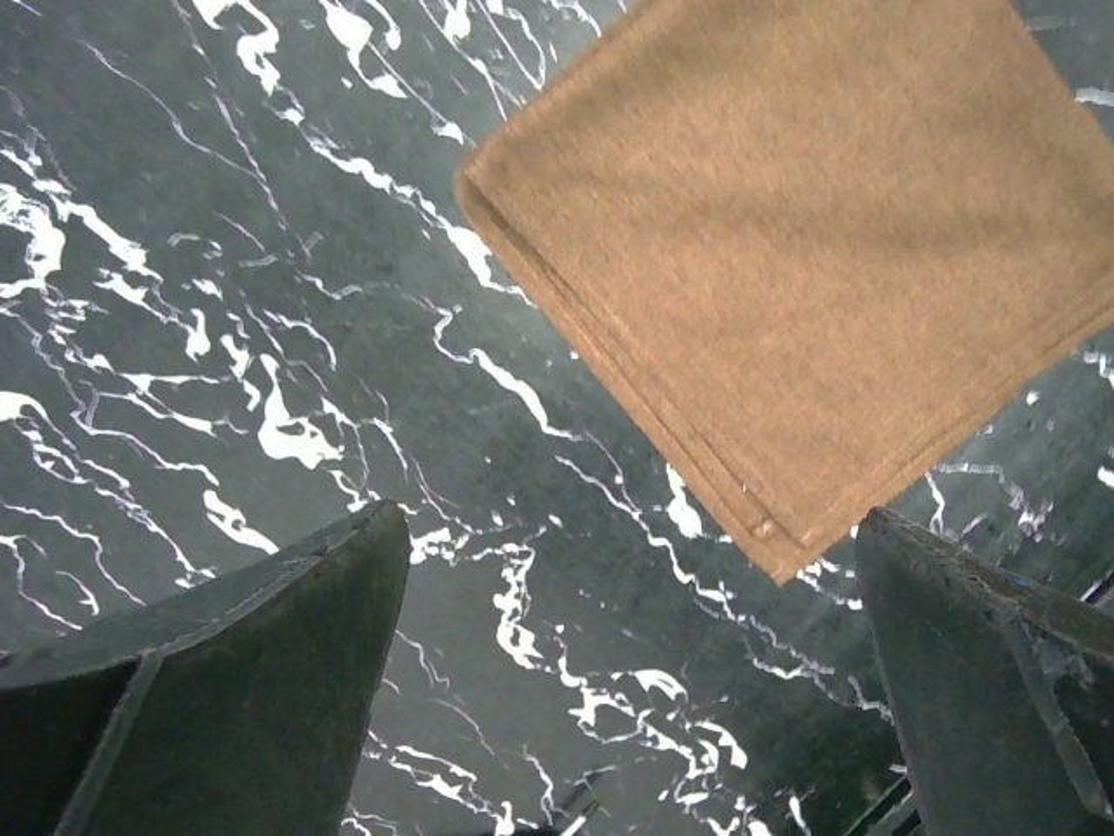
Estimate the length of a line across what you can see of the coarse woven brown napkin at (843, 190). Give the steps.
True size: about 23.9 cm
Endpoints: (600, 377), (1034, 45)
Apparent size = sqrt((1034 - 600)^2 + (377 - 45)^2) = 546 px
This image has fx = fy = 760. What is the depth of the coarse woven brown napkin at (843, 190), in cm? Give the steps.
Distance = focal length * true size / apparent size = 760 * 23.9 / 546 = 33.3 cm
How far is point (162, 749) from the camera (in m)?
0.073
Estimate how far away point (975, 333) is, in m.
0.354
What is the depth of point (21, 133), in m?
0.334
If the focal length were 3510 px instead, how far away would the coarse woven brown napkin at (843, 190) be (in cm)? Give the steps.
Distance = focal length * true size / apparent size = 3510 * 23.9 / 546 = 153.6 cm
